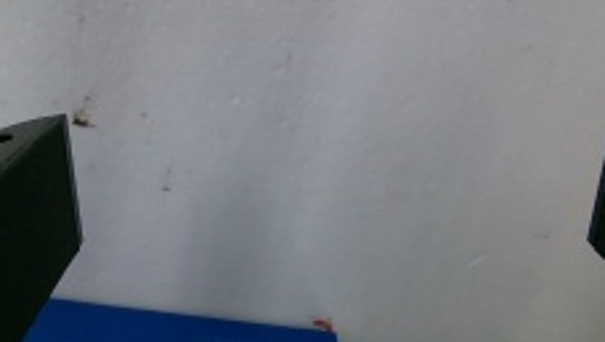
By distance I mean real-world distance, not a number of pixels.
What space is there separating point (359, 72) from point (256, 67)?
0.133ft

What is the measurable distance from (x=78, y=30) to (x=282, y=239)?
0.387 ft

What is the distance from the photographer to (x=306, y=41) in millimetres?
219

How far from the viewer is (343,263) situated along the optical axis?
254 mm

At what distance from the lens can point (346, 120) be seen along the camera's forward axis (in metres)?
0.231

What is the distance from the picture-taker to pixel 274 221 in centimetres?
24.5

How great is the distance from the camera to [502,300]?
0.266 m

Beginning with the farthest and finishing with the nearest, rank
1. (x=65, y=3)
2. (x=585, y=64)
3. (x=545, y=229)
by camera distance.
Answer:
(x=545, y=229) → (x=585, y=64) → (x=65, y=3)

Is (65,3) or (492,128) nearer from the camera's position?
(65,3)

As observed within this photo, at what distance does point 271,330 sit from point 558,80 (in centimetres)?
15.8

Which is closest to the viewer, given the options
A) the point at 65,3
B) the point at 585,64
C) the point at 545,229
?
the point at 65,3

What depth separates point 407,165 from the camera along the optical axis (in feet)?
0.787

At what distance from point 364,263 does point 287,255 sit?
1.33 inches

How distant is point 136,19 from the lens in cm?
21.2

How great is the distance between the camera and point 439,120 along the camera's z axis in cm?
23.4

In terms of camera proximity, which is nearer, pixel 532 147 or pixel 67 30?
pixel 67 30

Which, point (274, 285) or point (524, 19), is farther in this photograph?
point (274, 285)

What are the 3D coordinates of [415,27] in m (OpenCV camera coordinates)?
(0.043, -0.055, 0.220)

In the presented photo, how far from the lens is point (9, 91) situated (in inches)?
8.58

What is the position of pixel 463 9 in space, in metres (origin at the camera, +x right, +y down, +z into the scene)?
(0.062, -0.062, 0.219)

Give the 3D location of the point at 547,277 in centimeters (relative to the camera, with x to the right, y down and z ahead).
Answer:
(10.9, 4.7, 26.4)

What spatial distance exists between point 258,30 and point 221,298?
0.387 ft

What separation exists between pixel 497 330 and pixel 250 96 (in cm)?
15.6
